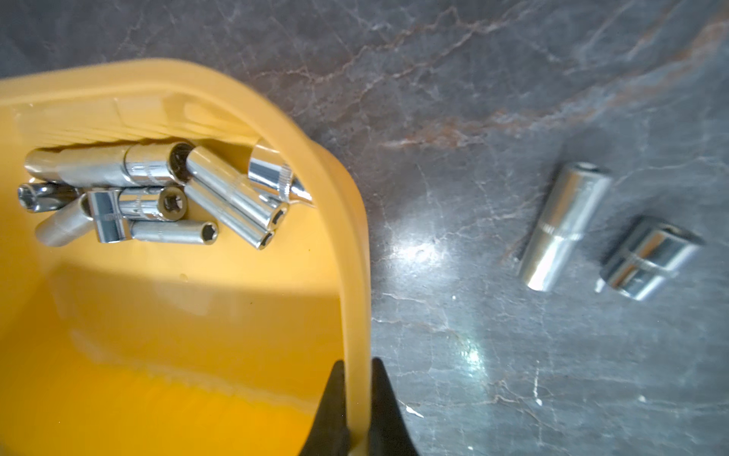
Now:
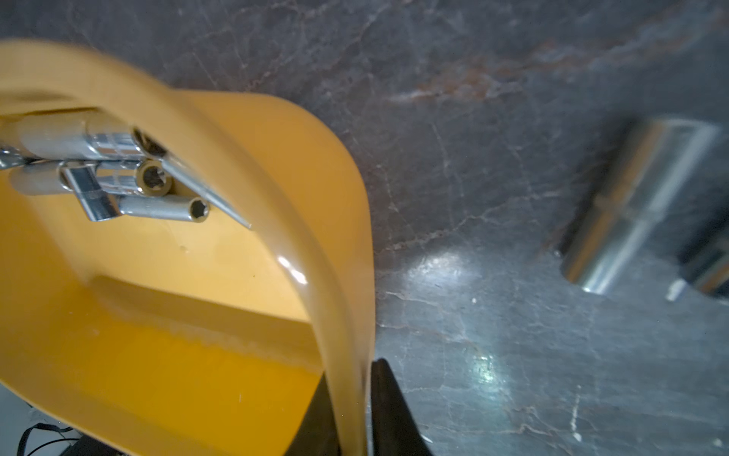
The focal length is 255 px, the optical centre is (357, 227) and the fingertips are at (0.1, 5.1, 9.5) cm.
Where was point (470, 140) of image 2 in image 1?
[446, 176]
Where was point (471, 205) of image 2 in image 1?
[448, 224]
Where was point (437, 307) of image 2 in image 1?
[425, 304]
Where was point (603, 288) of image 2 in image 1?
[547, 287]
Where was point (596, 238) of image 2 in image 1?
[540, 250]
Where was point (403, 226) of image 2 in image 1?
[396, 240]
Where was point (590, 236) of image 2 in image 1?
[535, 248]
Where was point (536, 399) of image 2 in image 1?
[506, 374]
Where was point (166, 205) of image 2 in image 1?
[179, 228]
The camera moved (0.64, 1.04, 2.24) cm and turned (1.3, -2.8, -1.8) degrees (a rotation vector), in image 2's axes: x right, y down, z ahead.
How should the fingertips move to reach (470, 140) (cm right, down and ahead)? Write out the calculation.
Match in image 1: (446, 176)
Lens distortion: small
With the camera's turn undone = (446, 176) rotated by (-1.3, 2.8, 1.8) degrees = (461, 184)
Parallax in y = 184 - 140 = 44 px
Pixels from centre = 184 - 227 = -43 px
Depth = (focal length · move down - pixels from centre · move ahead) / parallax = (255 · 1.04 - (-43) · 2.24) / 44 = (265.2 - (-96.32)) / 44 = 361.52 / 44 = 8.2 cm
Right of the camera ≈ 3.6 cm
Down from the camera ≈ -2.6 cm
Offset = (right, down, depth) - fingertips = (3.6, -2.6, 8.2) - (0.1, 5.1, 9.5) = (3.5, -7.7, -1.3) cm
Between the fingers? no
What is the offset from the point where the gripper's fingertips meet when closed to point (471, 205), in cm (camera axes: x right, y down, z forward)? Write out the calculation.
Match in image 1: (448, 224)
Lens distortion: small
With the camera's turn undone = (448, 224) rotated by (-1.3, 2.8, 1.8) degrees = (462, 233)
Parallax in y = 233 - 205 = 28 px
Pixels from centre = 233 - 227 = 6 px
Depth = (focal length · move down - pixels from centre · move ahead) / parallax = (255 · 1.04 - 6 · 2.24) / 28 = (265.2 - 13.44) / 28 = 251.76 / 28 = 9.0 cm
Right of the camera = (x - centre x) · depth / focal length = (471 - 357) · 9.0 / 255 = 4.0 cm
Down from the camera = (y - centre y) · depth / focal length = (205 - 227) · 9.0 / 255 = -0.8 cm
Offset = (right, down, depth) - fingertips = (4.0, -0.8, 9.0) - (0.1, 5.1, 9.5) = (3.9, -5.9, -0.5) cm
Between the fingers? no
